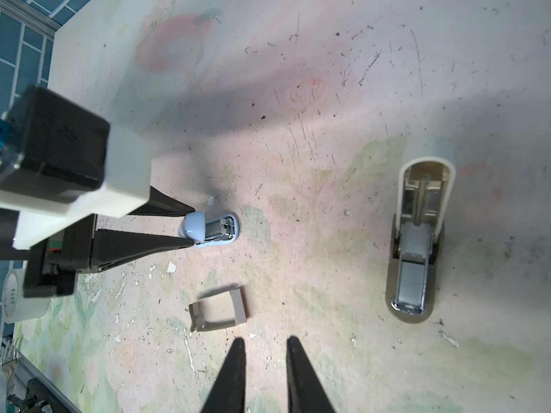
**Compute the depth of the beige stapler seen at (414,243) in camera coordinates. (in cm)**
approximately 15 centimetres

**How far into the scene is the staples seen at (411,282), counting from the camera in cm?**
approximately 15 centimetres

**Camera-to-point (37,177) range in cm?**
approximately 7 centimetres

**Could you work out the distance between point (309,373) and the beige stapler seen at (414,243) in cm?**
approximately 11 centimetres

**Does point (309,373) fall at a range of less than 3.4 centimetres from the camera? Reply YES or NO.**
NO

